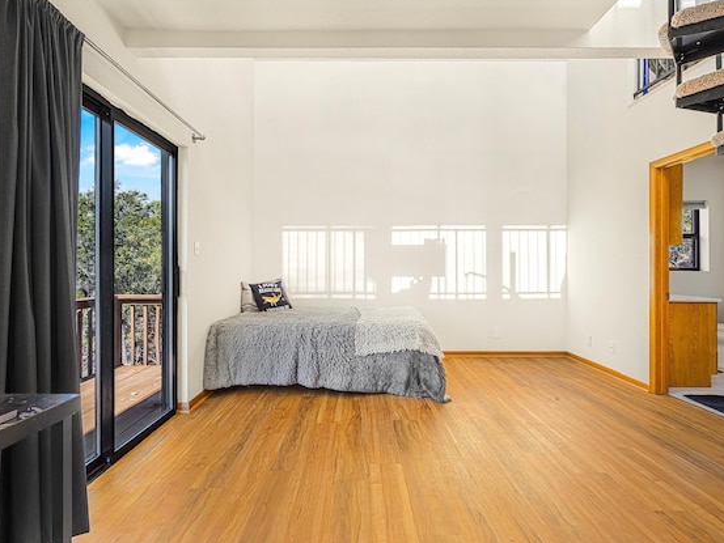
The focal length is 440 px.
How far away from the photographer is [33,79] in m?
1.67

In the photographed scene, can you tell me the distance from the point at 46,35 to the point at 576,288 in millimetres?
5280

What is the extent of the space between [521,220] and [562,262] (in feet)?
2.37

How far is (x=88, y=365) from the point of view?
253 centimetres

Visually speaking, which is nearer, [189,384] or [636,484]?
[636,484]

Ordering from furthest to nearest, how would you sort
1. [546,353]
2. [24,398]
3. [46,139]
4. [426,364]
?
[546,353]
[426,364]
[46,139]
[24,398]

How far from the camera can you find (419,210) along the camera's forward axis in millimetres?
5509

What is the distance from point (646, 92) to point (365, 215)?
3087 millimetres

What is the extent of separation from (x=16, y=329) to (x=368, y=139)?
456 cm

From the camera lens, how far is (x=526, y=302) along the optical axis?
547 centimetres

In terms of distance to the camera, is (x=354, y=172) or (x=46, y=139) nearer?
(x=46, y=139)

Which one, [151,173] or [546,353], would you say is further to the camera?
[546,353]

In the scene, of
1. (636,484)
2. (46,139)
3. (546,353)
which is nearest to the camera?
(46,139)

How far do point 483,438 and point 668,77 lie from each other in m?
3.33

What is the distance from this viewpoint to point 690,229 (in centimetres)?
563

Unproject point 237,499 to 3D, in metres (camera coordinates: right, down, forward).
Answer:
(-0.60, 1.10, 2.14)

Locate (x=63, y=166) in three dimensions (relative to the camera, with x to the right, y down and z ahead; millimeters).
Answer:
(-1211, -426, 1790)

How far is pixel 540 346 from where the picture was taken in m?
5.46

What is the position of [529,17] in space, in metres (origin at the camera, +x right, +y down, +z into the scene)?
(0.95, -1.44, 2.50)

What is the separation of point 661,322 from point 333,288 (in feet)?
11.2

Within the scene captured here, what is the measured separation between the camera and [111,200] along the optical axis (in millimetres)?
2576

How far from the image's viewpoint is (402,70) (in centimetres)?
549

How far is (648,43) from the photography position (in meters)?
2.67
